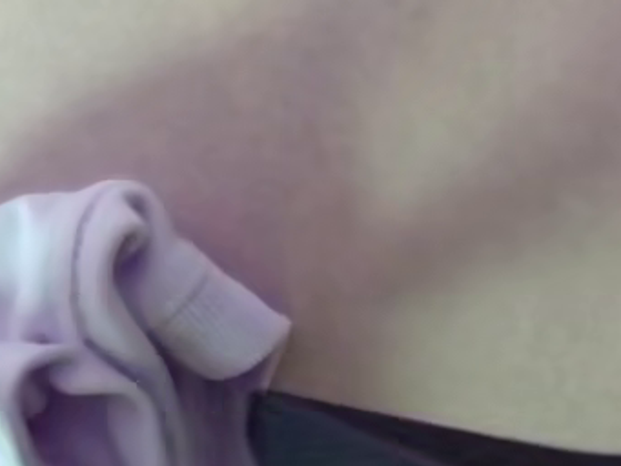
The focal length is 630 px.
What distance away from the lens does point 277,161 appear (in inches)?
4.96

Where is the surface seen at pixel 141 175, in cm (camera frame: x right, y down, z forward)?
(-3.6, -1.2, 13.1)

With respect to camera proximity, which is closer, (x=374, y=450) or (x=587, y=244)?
(x=374, y=450)

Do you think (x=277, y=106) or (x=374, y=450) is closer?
(x=374, y=450)

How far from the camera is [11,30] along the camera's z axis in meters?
0.13

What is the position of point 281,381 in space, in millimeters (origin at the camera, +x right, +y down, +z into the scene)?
(-6, 33, 136)

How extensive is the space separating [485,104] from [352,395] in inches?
2.63

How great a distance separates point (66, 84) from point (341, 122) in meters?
0.06

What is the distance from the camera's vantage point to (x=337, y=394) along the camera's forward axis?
0.14m

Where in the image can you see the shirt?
(37, 301)

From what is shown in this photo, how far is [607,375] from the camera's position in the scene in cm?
12.5

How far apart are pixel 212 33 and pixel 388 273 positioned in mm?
60

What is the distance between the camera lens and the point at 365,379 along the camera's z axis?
0.440 feet

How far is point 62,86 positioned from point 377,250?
3.02 inches

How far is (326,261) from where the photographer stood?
0.424ft

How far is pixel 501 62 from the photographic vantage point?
0.377ft

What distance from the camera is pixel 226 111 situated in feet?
0.41
